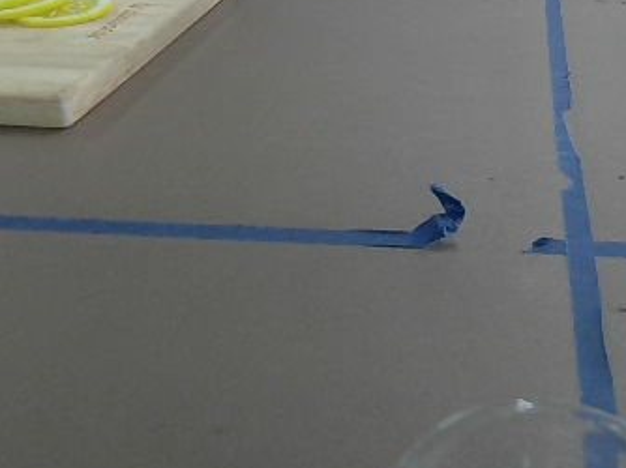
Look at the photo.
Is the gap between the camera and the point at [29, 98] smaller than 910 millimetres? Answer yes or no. yes
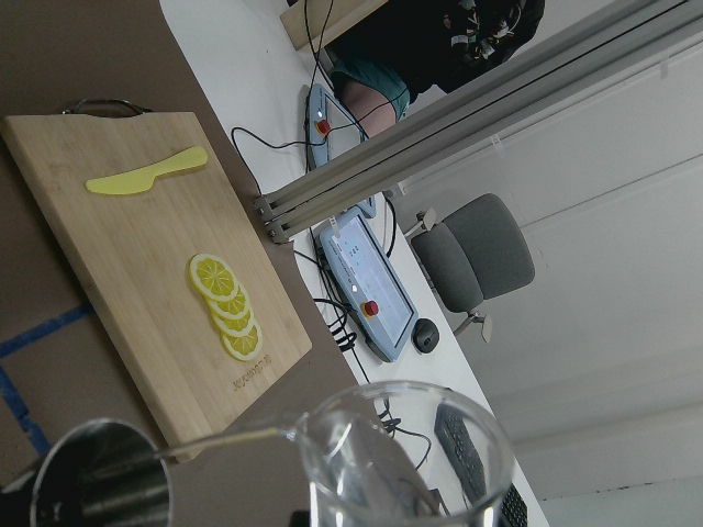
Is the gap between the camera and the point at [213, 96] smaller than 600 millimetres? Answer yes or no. no
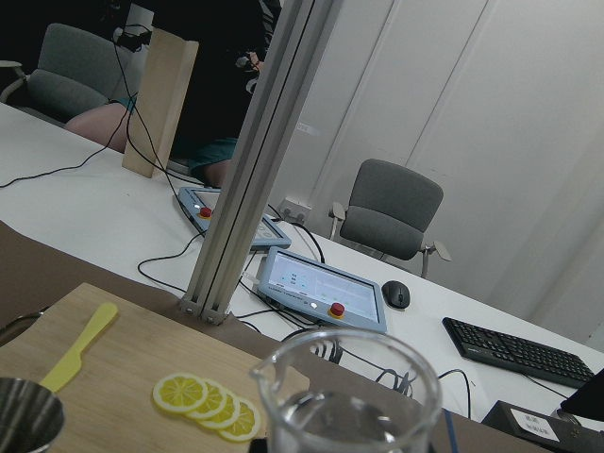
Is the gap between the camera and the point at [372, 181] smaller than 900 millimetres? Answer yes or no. no
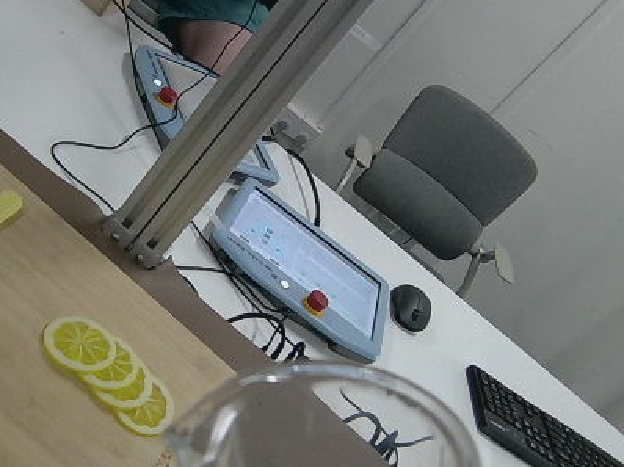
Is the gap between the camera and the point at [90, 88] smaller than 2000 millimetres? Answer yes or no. yes
